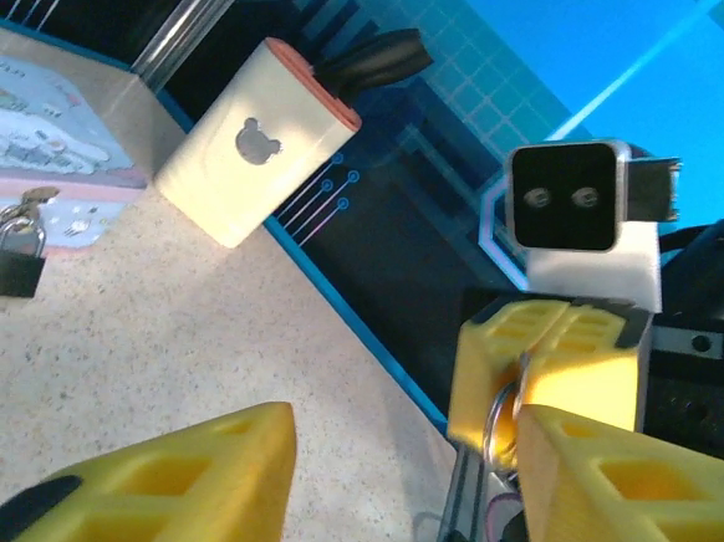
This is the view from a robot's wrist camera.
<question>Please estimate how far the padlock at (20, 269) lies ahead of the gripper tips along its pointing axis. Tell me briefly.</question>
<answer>Approximately 19.1 centimeters.</answer>
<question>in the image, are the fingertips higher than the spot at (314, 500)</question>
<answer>Yes.</answer>
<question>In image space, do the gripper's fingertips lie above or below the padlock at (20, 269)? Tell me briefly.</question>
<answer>The gripper's fingertips appear below the padlock at (20, 269) in the photo.</answer>
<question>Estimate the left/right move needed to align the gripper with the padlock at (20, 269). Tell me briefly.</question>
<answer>Just about 24.2 centimeters to the left.</answer>
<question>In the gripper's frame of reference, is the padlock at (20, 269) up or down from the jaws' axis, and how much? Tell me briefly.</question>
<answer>You'd move 7.3 centimeters down.</answer>
